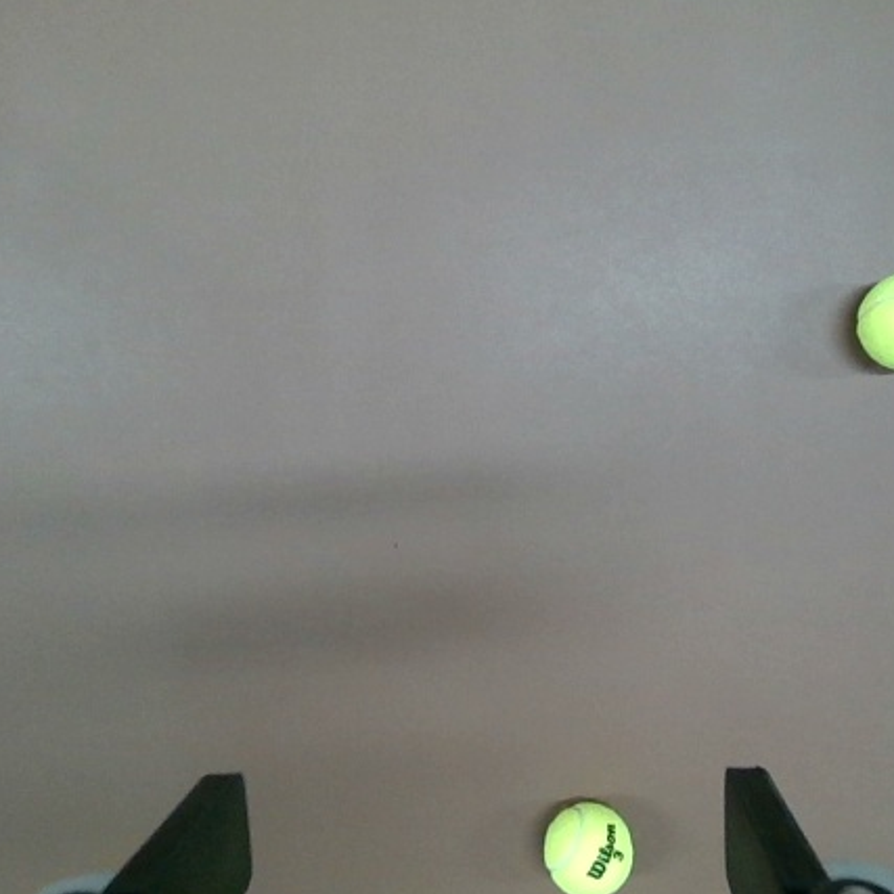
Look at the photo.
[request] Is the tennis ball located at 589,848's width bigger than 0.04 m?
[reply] Yes
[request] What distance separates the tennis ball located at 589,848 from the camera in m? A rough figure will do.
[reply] 0.59
